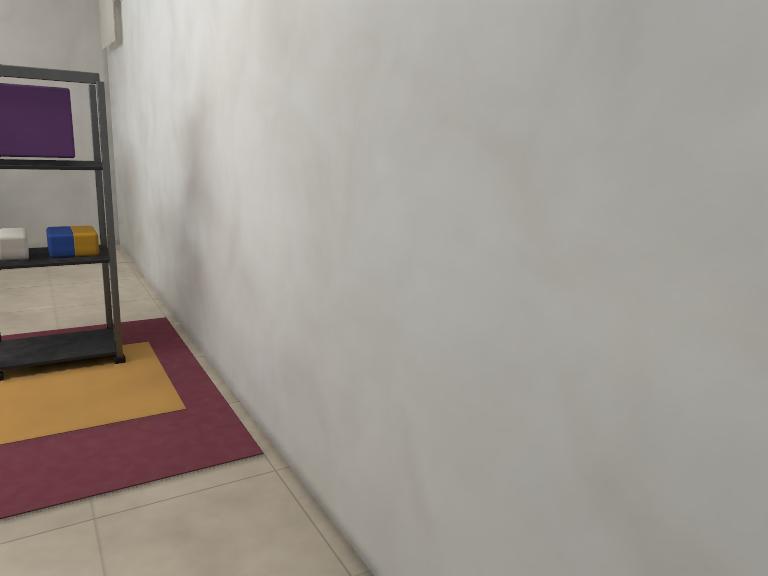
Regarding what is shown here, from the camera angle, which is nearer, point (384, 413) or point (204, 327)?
point (384, 413)

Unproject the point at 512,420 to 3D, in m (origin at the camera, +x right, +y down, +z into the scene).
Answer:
(0.204, 0.210, 0.917)

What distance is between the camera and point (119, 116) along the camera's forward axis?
419.6 centimetres

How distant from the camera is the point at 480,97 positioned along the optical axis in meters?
0.912

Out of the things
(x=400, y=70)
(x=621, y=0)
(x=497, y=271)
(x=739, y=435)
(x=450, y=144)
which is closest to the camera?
(x=739, y=435)

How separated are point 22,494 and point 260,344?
77.8 centimetres

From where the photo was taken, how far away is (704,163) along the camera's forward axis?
0.621 m

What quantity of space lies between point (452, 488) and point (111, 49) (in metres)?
4.354

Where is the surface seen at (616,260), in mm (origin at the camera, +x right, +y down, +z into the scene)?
(292, -35, 726)

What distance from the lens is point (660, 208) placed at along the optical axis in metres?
0.669

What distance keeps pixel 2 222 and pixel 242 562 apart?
4.074 meters

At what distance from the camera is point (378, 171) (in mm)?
1195

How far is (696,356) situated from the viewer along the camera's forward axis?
0.648 metres

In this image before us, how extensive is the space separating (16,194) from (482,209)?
4557 millimetres

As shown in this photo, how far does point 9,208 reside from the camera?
4.366 metres

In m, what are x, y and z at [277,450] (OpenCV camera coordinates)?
(-0.348, 0.532, 1.891)

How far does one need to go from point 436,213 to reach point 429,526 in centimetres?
62.0

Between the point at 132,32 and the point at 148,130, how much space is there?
66.0 centimetres

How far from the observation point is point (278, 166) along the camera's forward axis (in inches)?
65.43

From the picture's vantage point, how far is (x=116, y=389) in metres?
2.226

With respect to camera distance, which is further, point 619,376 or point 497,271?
point 497,271

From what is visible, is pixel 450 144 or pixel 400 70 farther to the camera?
pixel 400 70

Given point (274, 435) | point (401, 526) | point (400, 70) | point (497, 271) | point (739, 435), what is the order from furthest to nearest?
point (274, 435), point (401, 526), point (400, 70), point (497, 271), point (739, 435)
